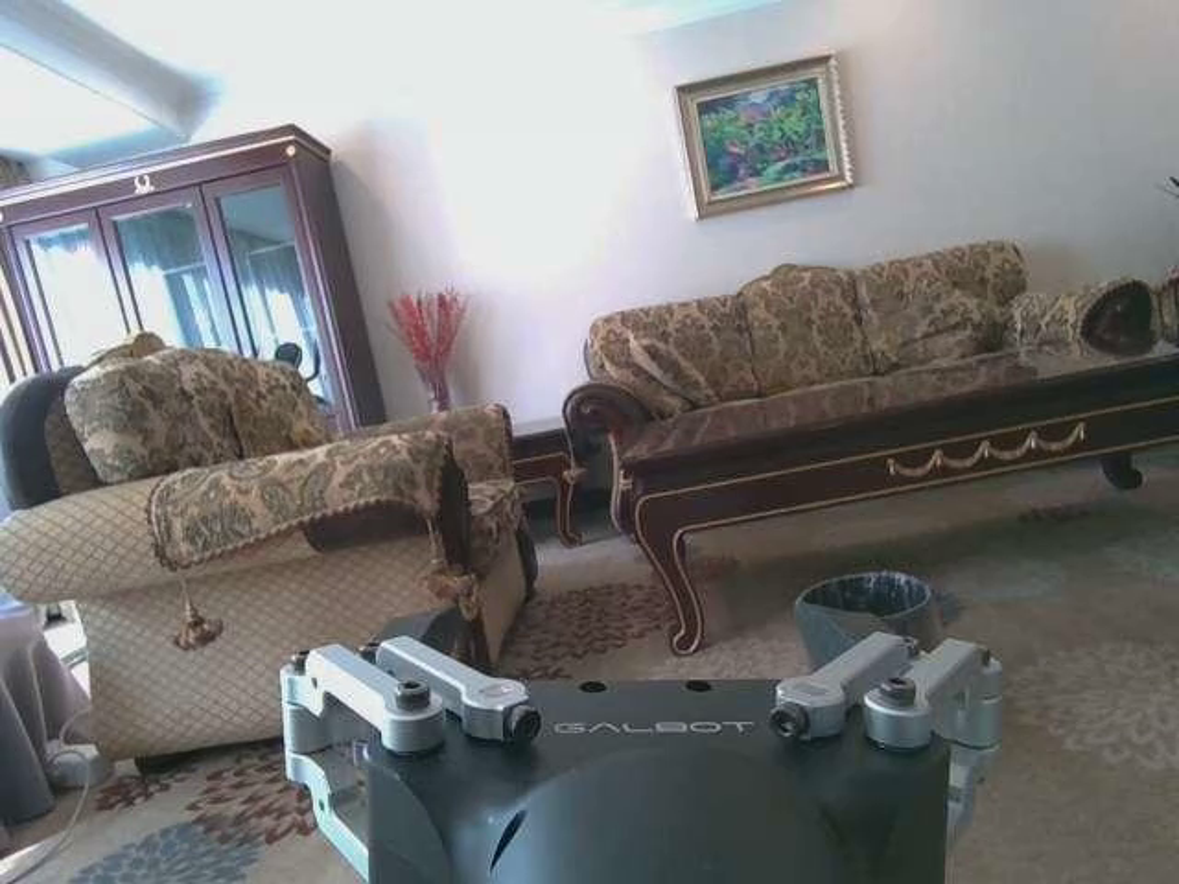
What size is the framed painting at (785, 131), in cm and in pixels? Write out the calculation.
True size ≈ 78.5 cm
Edges: (686, 152), (844, 119)
Size in the image = √((844 - 686)² + (152 - 119)²) = 161 px
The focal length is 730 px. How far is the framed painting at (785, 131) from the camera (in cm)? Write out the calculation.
Depth = focal length × true size / size in the image = 730 × 78.5 / 161 = 355.9 cm
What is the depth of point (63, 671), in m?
1.741
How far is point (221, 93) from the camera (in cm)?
367.1
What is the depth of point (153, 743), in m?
1.627
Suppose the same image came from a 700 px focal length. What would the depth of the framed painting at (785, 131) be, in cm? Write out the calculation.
Depth = focal length × true size / size in the image = 700 × 78.5 / 161 = 341.3 cm
